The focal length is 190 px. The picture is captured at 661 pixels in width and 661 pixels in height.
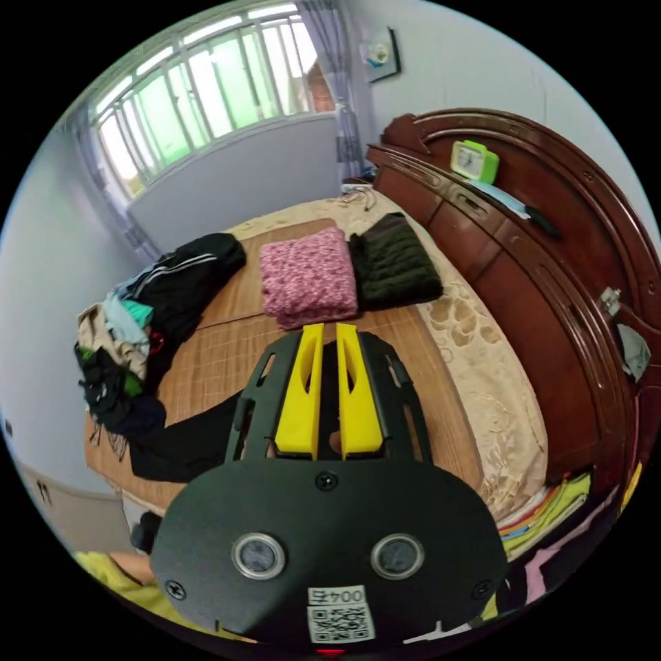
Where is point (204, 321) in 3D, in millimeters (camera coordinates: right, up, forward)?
(-631, 64, 859)

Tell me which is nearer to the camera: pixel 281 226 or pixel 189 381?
pixel 189 381

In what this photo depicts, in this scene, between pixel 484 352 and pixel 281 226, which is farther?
pixel 281 226

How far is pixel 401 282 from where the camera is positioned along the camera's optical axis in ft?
2.21

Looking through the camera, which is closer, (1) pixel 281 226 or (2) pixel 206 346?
(2) pixel 206 346

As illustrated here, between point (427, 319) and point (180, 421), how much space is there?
3.581ft

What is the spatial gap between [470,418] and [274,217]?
170.1 centimetres

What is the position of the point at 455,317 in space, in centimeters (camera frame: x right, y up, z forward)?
(48.3, 6.3, 63.1)

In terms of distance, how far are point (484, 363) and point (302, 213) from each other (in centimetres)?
148.3

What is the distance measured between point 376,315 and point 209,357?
29.49 inches

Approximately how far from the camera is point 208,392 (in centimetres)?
69.0

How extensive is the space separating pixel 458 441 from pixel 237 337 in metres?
0.91

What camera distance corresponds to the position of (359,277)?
2.432ft

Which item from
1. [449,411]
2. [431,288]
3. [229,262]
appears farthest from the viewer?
[229,262]

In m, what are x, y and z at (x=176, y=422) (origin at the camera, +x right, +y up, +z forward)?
(-0.656, -0.381, 0.624)

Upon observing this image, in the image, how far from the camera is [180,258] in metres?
0.75

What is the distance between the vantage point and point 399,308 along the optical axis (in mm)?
704

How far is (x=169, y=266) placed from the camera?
2.354 ft

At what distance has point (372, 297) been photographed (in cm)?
69.3

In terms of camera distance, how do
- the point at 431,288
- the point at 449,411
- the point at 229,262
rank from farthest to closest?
the point at 229,262 > the point at 431,288 > the point at 449,411

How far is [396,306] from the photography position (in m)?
0.71

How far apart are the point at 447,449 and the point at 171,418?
3.436ft

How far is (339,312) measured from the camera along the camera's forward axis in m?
0.70
